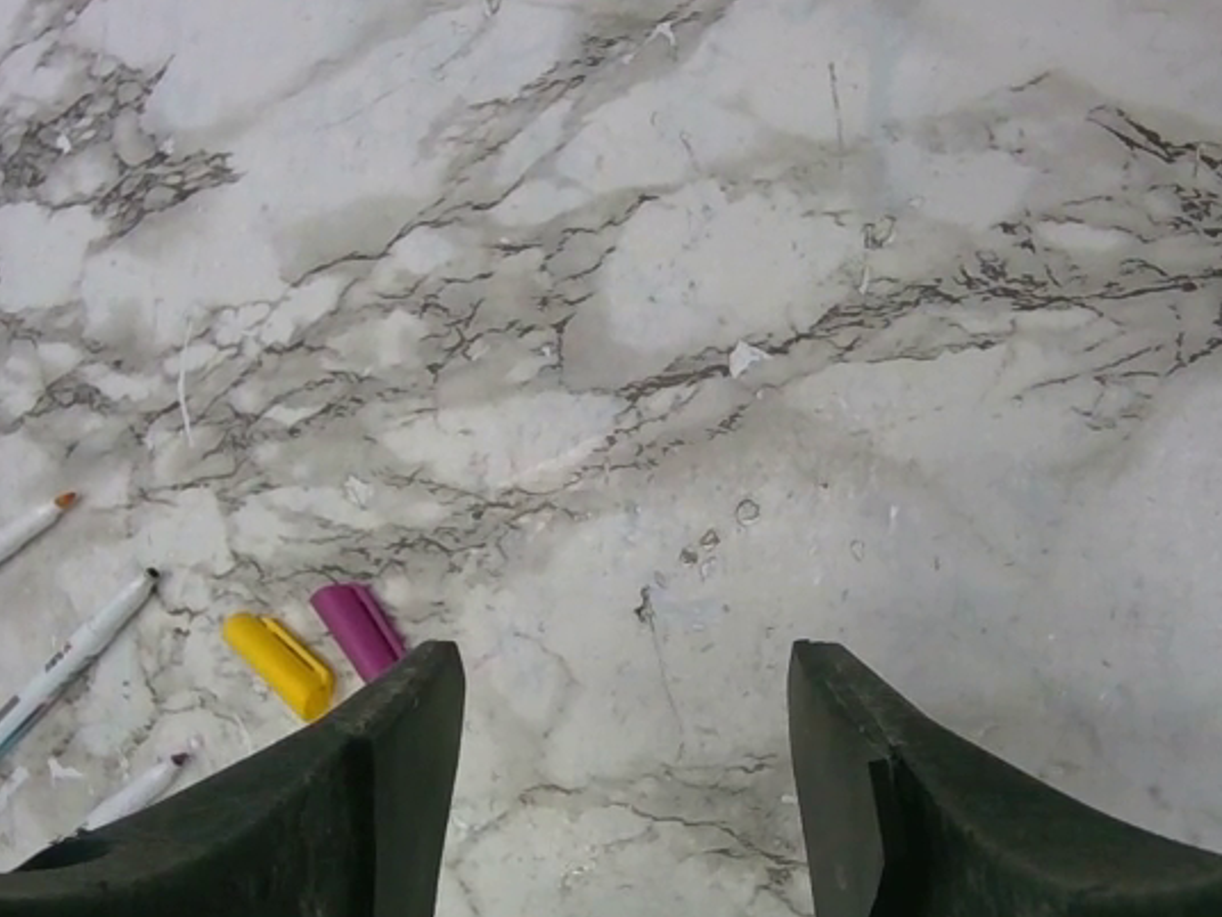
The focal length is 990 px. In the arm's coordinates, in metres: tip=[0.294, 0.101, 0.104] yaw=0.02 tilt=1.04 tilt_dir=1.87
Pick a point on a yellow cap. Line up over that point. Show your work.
Yellow cap: pixel (281, 664)
Spot straight below the gripper: (806, 652)
Offset right in the image ≈ -0.154 m
Offset up in the image ≈ -0.004 m
Image right, in the arm's axes = (cos(yaw), sin(yaw)) = (cos(0.02), sin(0.02)) = (1.000, 0.020)
Image up, in the arm's axes = (-sin(yaw), cos(yaw)) = (-0.020, 1.000)
Move = offset right · image right + offset up · image up = -0.154 · (1.000, 0.020) + (-0.004) · (-0.020, 1.000) = (-0.154, -0.007) m
Goal = tip + move = (0.294, 0.101) + (-0.154, -0.007) = (0.140, 0.094) m
Distance to move = √((-0.154)² + (-0.007)²) = 0.154 m
Lined up already (within 0.02 m)? 0.154 ≥ 0.02, so no
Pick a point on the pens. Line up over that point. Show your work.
Pens: pixel (46, 683)
Spot straight below the gripper: (806, 652)
Offset right in the image ≈ -0.259 m
Offset up in the image ≈ -0.010 m
Image right, in the arm's axes = (cos(yaw), sin(yaw)) = (cos(0.02), sin(0.02)) = (1.000, 0.020)
Image up, in the arm's axes = (-sin(yaw), cos(yaw)) = (-0.020, 1.000)
Move = offset right · image right + offset up · image up = -0.259 · (1.000, 0.020) + (-0.010) · (-0.020, 1.000) = (-0.259, -0.015) m
Goal = tip + move = (0.294, 0.101) + (-0.259, -0.015) = (0.035, 0.086) m
Distance to move = √((-0.259)² + (-0.015)²) = 0.259 m
Lined up already (within 0.02 m)? 0.259 ≥ 0.02, so no
